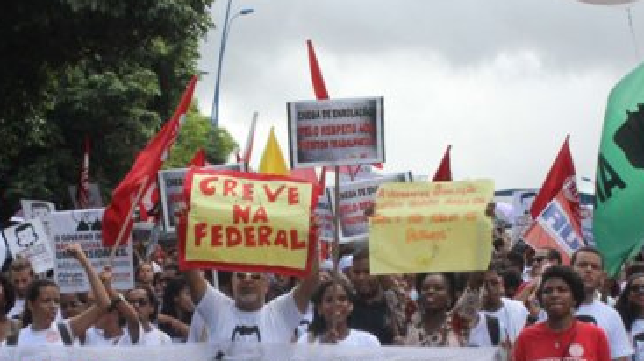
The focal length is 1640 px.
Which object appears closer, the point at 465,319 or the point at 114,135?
the point at 465,319

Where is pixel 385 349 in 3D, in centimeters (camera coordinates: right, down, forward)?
(33, 89, 862)

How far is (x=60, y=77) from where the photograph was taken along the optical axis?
31.2m

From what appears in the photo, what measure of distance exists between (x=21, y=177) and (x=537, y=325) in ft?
93.0

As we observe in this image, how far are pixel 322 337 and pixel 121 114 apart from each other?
28.9m

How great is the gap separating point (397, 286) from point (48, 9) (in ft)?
39.7

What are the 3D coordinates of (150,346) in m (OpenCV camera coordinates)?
(-0.94, 0.91, 8.96)

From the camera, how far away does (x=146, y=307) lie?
11.0 metres

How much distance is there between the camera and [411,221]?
921 cm

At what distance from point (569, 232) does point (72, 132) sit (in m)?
23.2

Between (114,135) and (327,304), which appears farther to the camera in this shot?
(114,135)

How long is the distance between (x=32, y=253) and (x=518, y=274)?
181 inches

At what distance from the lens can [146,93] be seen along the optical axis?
1457 inches

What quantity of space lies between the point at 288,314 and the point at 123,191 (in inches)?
112

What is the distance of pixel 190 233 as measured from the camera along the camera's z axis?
8.84 metres

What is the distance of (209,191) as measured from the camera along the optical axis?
354 inches

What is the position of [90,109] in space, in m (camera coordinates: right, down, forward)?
(-5.19, -1.60, 36.68)

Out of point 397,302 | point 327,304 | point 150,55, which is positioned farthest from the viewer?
point 150,55

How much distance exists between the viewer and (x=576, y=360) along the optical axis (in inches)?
312

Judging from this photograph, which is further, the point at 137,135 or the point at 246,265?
the point at 137,135

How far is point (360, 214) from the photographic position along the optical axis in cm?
1464

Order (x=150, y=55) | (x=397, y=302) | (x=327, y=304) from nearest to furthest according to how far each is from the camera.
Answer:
(x=327, y=304), (x=397, y=302), (x=150, y=55)

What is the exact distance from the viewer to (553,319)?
8.08 m
